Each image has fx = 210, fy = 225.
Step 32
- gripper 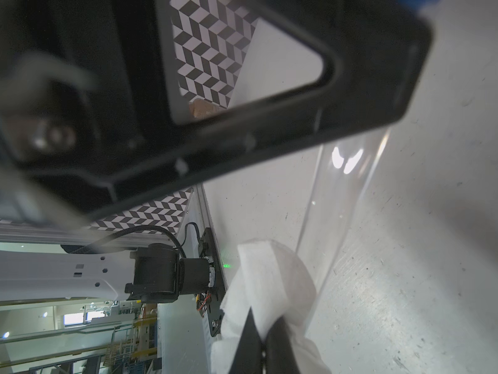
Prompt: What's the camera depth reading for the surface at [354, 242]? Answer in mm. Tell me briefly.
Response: Roughly 174 millimeters.

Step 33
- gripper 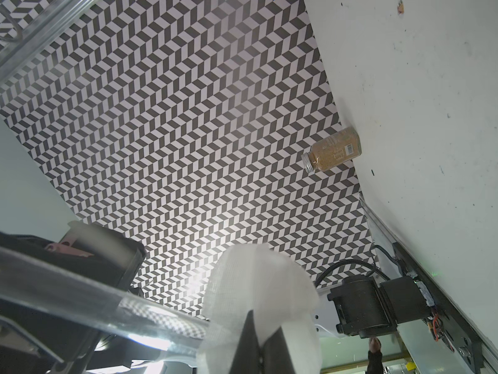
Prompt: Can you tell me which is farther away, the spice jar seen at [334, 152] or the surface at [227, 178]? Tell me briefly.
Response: Farther: the surface at [227, 178]

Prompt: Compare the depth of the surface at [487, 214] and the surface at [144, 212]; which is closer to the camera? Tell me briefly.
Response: It looks like the surface at [487, 214] is nearer.

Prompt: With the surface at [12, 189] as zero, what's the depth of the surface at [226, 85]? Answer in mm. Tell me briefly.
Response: -96 millimeters.

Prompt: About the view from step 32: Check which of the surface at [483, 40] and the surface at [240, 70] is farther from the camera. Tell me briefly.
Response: The surface at [240, 70] is deeper.

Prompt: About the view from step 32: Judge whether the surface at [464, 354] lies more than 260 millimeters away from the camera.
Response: no

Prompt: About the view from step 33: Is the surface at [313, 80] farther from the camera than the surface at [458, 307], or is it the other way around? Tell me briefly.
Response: The surface at [313, 80] is further away.

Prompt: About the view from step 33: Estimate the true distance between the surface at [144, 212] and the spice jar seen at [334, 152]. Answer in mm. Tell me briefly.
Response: About 640 millimeters, straight-line.

